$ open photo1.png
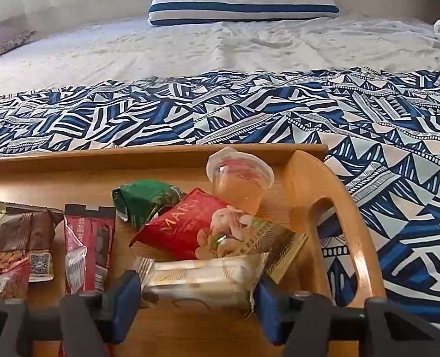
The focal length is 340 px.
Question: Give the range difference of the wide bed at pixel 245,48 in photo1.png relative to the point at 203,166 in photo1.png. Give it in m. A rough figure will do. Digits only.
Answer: 0.39

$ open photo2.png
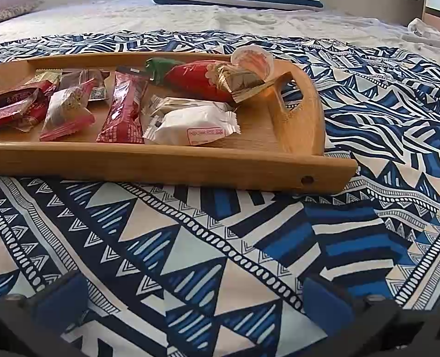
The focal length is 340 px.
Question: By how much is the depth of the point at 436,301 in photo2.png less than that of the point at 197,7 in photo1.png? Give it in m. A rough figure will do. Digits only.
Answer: 0.88

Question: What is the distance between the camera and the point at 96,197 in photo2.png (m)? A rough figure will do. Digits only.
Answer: 0.20

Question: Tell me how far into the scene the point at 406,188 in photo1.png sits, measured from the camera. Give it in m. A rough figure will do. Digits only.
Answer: 0.26

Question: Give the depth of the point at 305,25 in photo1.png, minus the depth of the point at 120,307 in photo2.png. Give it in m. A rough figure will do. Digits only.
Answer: 0.79

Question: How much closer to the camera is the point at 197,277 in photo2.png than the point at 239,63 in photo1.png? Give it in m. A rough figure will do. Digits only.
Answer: 0.44

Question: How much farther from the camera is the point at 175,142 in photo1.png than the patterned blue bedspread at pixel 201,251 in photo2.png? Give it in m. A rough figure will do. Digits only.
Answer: 0.19

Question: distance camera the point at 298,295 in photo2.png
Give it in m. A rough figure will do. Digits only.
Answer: 0.15

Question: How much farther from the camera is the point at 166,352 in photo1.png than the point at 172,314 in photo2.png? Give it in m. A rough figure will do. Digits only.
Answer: 0.02

